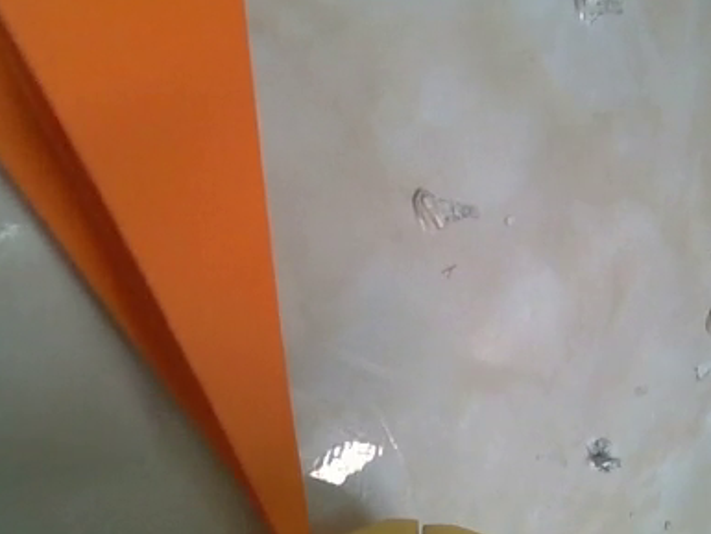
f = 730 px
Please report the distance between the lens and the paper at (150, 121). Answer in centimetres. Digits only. 7.6
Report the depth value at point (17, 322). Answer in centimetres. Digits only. 7.1
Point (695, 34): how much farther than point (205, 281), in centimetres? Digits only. 6.6
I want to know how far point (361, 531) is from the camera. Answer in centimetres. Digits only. 8.5
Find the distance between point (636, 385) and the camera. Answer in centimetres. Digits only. 13.0
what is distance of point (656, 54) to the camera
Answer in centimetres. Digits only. 13.7
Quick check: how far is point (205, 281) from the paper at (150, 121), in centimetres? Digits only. 1.7
